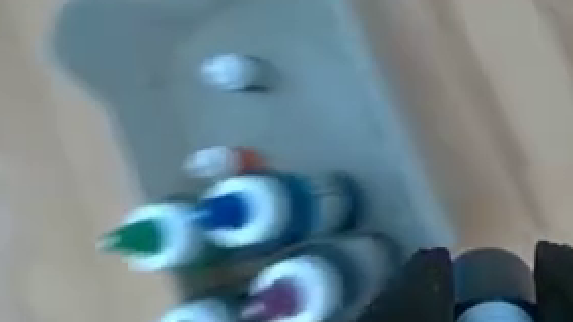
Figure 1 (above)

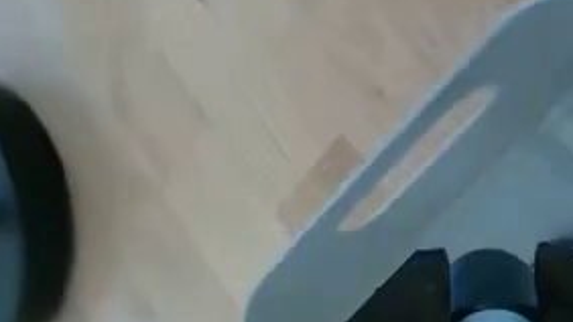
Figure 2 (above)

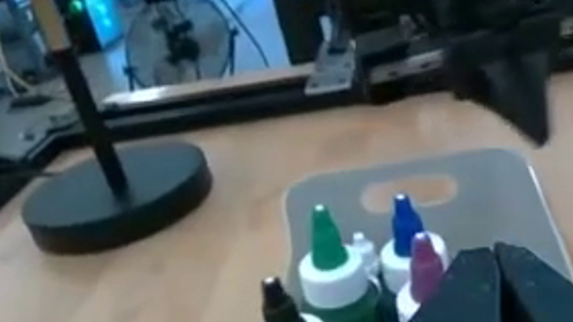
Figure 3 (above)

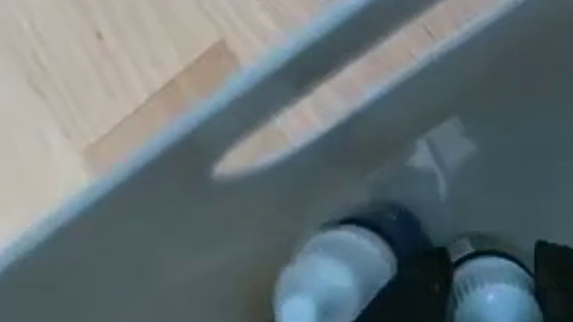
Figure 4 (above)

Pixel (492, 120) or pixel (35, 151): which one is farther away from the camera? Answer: pixel (35, 151)
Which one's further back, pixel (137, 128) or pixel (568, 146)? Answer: pixel (137, 128)
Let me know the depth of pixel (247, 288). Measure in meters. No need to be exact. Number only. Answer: 0.15
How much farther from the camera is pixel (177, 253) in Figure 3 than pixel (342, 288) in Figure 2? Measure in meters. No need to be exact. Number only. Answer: 0.33
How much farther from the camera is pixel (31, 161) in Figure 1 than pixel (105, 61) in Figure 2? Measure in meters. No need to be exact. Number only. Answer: 0.11
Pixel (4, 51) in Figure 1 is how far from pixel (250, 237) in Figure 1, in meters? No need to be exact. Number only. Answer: 0.27
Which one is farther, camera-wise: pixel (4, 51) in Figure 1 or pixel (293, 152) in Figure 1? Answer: pixel (4, 51) in Figure 1
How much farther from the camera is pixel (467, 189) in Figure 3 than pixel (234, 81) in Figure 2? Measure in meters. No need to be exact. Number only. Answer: 0.11
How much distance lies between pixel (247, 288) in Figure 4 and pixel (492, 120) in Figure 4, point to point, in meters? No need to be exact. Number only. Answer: 0.06
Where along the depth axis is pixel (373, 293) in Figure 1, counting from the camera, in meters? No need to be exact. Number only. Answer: 0.28
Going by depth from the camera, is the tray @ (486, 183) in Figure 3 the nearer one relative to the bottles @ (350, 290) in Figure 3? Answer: no
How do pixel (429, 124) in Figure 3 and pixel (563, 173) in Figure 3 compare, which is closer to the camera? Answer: pixel (563, 173) in Figure 3
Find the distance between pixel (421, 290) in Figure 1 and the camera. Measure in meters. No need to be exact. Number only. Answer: 0.08
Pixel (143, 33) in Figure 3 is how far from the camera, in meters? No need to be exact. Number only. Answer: 3.63
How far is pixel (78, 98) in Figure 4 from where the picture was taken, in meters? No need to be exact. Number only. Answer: 0.17
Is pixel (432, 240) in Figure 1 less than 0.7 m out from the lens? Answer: yes
